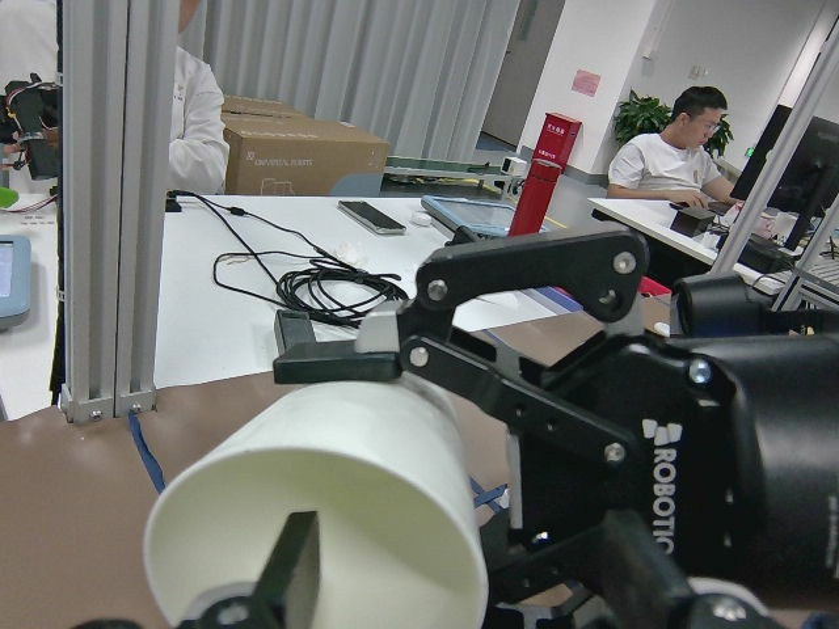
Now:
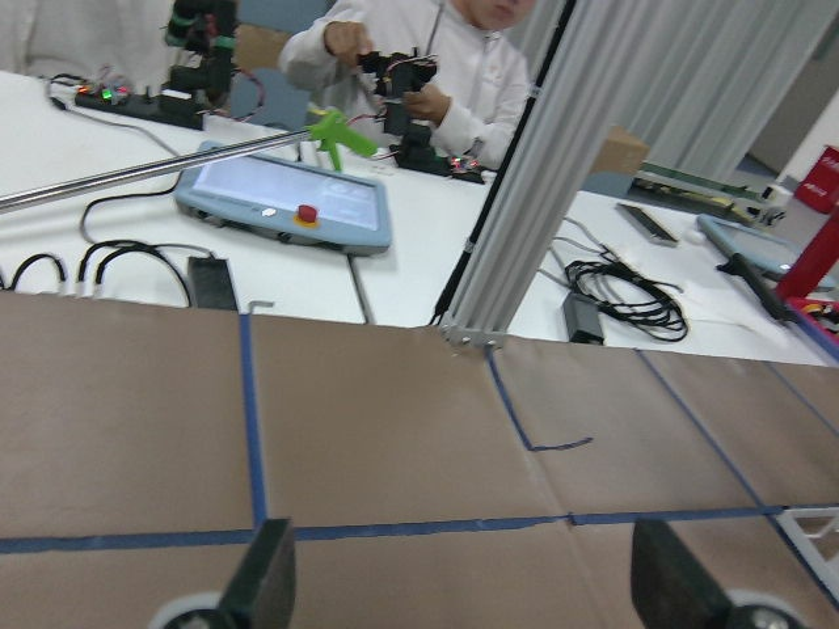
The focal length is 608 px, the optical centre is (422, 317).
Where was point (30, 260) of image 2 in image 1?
out of view
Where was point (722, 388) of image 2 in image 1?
hidden
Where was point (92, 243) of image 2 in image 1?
out of view
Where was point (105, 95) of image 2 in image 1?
out of view
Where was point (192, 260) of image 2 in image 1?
out of view
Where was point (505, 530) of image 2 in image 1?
out of view
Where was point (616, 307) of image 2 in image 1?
[336, 312]
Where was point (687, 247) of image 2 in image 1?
[415, 230]
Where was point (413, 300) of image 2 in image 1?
hidden
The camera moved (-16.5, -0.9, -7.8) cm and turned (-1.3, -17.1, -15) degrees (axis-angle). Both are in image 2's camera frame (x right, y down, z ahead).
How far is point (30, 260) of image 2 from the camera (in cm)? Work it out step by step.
Match in image 1: out of view, so can't triangulate
Depth ≈ 56.6 cm
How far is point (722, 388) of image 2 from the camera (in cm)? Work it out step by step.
Match in image 1: hidden, so can't triangulate
Depth ≈ 76.7 cm
